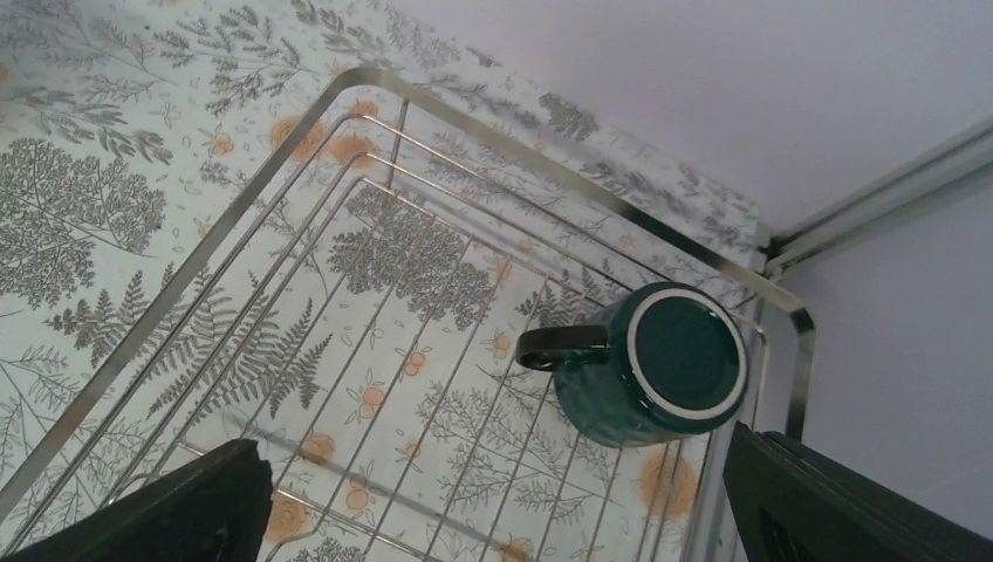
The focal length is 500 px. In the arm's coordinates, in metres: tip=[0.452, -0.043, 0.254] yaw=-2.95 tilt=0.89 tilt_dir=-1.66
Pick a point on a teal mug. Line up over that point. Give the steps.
Teal mug: at (650, 368)
Where the gripper would land: (392, 486)
Offset right in the picture ≈ 0.113 m
Offset up in the picture ≈ 0.053 m
Picture right, in the arm's axes = (cos(yaw), sin(yaw)) = (cos(-2.95), sin(-2.95)) = (-0.982, -0.190)
Picture up, in the arm's axes = (-sin(yaw), cos(yaw)) = (0.190, -0.982)
Move = offset right × picture right + offset up × picture up = 0.113 × (-0.982, -0.190) + 0.053 × (0.190, -0.982) = (-0.101, -0.074) m
New position = tip + move = (0.452, -0.043) + (-0.101, -0.074) = (0.351, -0.117) m
Length of the move = √((-0.101)² + (-0.074)²) = 0.125 m
Lined up already (within 0.02 m)? 0.125 ≥ 0.02, so no
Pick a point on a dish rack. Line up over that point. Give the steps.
Dish rack: at (436, 467)
Where the gripper would land: (392, 486)
Offset right in the picture ≈ 0.027 m
Offset up in the picture ≈ 0.011 m
Picture right, in the arm's axes = (cos(yaw), sin(yaw)) = (cos(-2.95), sin(-2.95)) = (-0.982, -0.190)
Picture up, in the arm's axes = (-sin(yaw), cos(yaw)) = (0.190, -0.982)
Move = offset right × picture right + offset up × picture up = 0.027 × (-0.982, -0.190) + 0.011 × (0.190, -0.982) = (-0.024, -0.016) m
New position = tip + move = (0.452, -0.043) + (-0.024, -0.016) = (0.428, -0.059) m
Length of the move = √((-0.024)² + (-0.016)²) = 0.029 m
Lined up already (within 0.02 m)? 0.029 ≥ 0.02, so no
